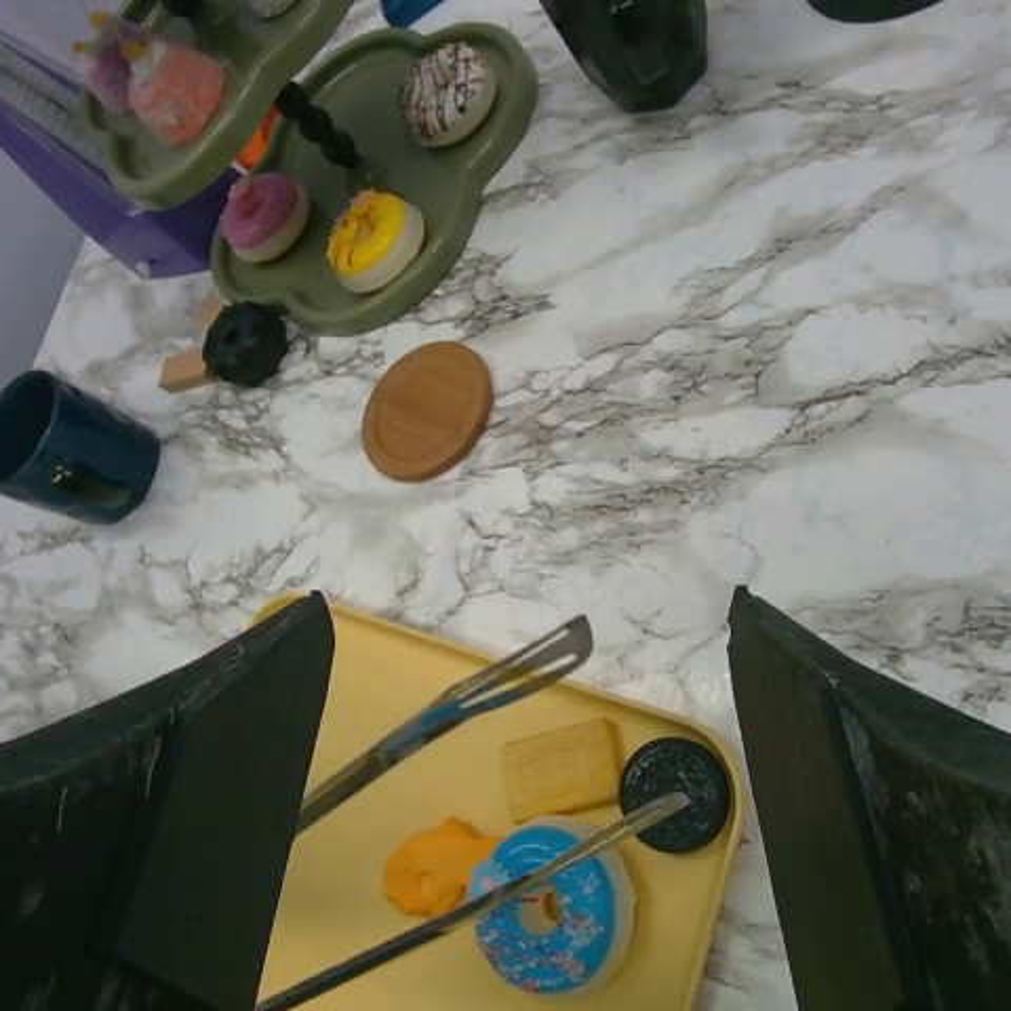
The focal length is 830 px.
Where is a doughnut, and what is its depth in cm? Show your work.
Position in the image: (451, 89)
Edge pixels: (404, 117), (491, 73)
Size in the image = √((491 − 404)² + (117 − 73)²) = 97 px
Real size ≈ 6.5 cm
Depth = focal length × real size / size in the image = 830 × 6.5 / 97 = 55.6 cm
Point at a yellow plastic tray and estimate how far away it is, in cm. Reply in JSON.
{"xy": [390, 668], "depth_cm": 43.9}
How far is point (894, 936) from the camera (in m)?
0.08
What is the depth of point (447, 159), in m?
0.56
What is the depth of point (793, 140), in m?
0.45
